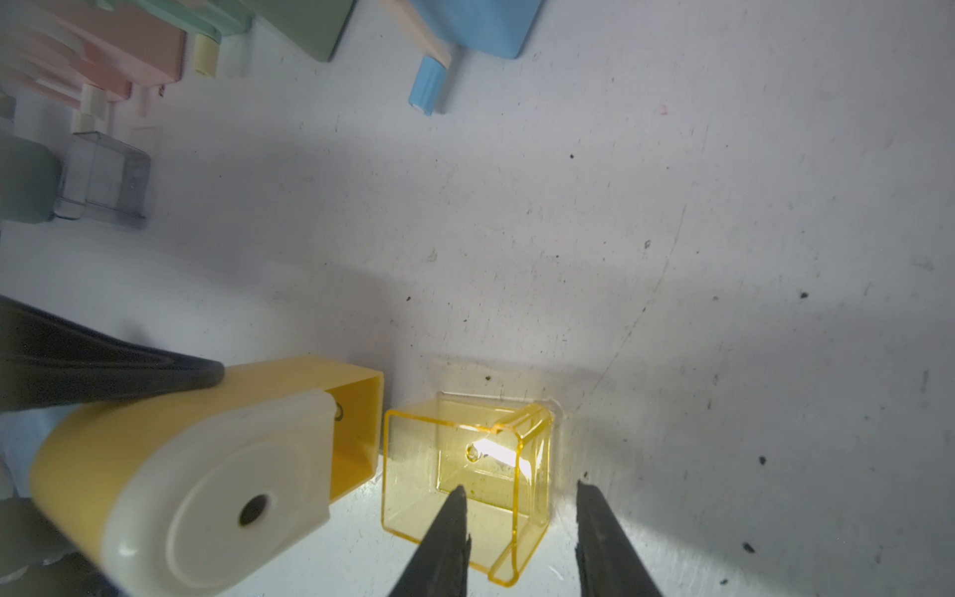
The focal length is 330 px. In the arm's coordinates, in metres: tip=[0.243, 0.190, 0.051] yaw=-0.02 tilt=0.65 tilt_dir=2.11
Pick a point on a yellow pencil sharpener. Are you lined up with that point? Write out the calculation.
Yellow pencil sharpener: pixel (472, 442)
Spot straight below the gripper: (540, 455)
Gap right in the picture ≈ -0.030 m
Gap up in the picture ≈ 0.000 m
Picture right, in the arm's axes = (cos(yaw), sin(yaw)) = (cos(-0.02), sin(-0.02)) = (1.000, -0.020)
Picture up, in the arm's axes = (-sin(yaw), cos(yaw)) = (0.020, 1.000)
Move = gap right × picture right + gap up × picture up = -0.030 × (1.000, -0.020) + 0.000 × (0.020, 1.000) = (-0.030, 0.001) m
New position = tip + move = (0.243, 0.190) + (-0.030, 0.001) = (0.213, 0.191) m
Length of the move = √((-0.030)² + 0.001²) = 0.030 m
Lined up (within 0.02 m)? 0.030 ≥ 0.02, so no
